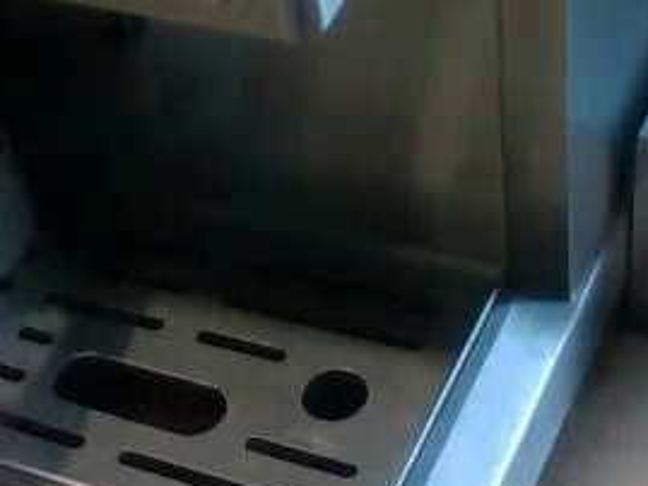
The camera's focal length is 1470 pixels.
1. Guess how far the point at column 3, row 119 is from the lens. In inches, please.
19.1 inches
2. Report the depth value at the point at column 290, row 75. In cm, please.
42.0 centimeters
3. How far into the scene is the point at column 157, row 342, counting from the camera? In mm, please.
445 millimeters
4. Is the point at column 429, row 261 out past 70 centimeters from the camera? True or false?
false
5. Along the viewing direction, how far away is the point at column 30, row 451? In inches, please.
16.6 inches
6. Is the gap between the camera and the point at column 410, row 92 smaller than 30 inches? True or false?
true
